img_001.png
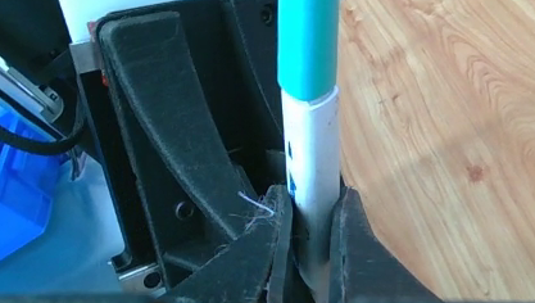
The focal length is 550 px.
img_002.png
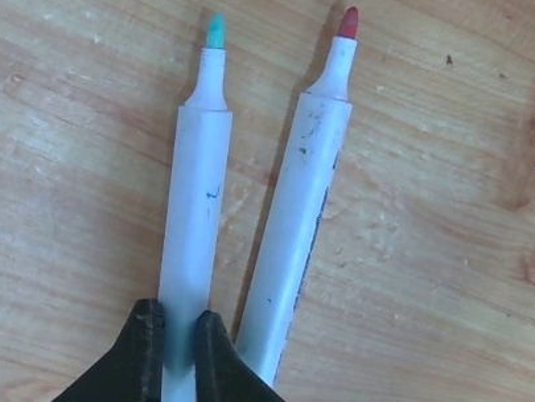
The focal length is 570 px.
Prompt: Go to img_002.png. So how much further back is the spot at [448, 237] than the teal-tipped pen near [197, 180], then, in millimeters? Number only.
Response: 29

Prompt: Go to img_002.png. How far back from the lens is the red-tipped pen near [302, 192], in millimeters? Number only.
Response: 140

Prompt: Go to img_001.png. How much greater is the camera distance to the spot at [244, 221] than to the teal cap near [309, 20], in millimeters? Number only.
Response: 47

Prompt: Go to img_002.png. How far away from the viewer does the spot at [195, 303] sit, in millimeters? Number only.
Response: 135

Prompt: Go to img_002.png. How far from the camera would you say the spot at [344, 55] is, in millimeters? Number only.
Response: 138

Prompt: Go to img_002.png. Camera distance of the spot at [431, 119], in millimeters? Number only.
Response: 150

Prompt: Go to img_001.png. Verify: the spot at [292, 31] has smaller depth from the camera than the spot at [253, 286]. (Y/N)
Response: N

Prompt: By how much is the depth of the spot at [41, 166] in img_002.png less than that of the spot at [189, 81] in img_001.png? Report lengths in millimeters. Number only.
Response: 26

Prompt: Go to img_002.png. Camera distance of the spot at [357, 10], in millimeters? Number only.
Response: 139

